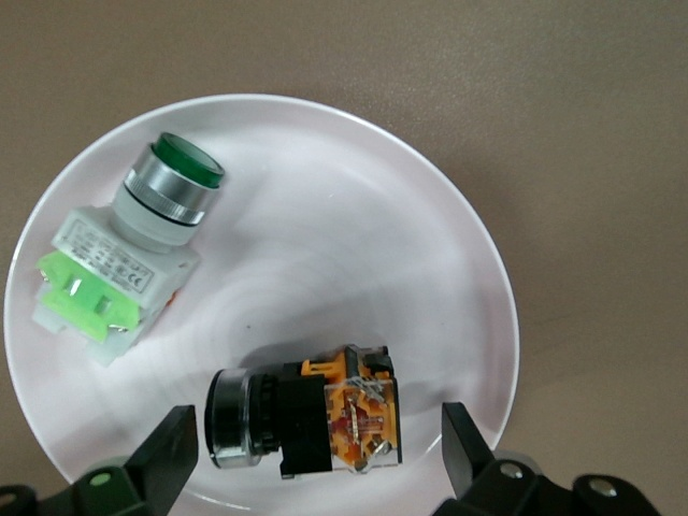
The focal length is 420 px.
Query: Distance of the spot at (x=264, y=372) from the lens? Roughly is fine.
Result: Around 163 millimeters.
Query: What's the z-distance of the spot at (x=562, y=466) from the camera? Roughly is fine.
Result: Close to 179 millimeters.
Query: depth from camera for the spot at (x=658, y=360)
Roughly is fine.
Result: Close to 167 millimeters.
